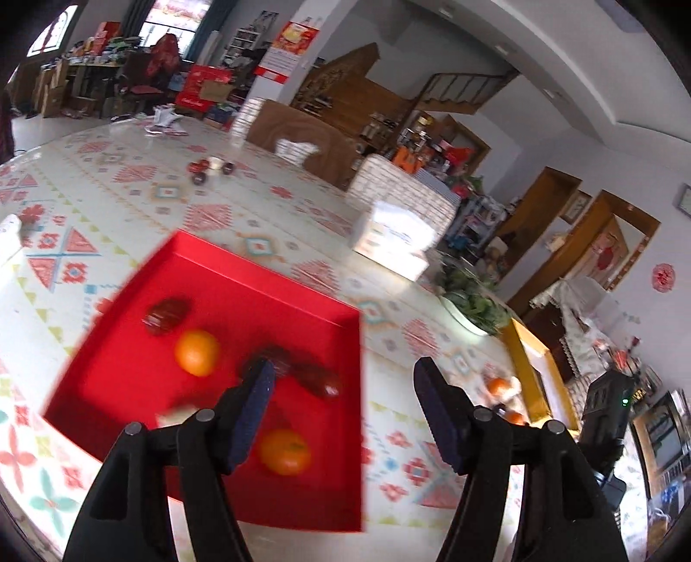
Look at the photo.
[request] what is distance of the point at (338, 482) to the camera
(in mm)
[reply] 179 mm
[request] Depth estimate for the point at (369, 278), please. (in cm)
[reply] 44.2 cm
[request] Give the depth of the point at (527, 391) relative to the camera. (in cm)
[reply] 43.6 cm
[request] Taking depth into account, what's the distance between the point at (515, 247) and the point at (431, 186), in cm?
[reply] 162.3 cm
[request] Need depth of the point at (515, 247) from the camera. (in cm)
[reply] 314.5 cm
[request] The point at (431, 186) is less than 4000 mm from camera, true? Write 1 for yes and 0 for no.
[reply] 1
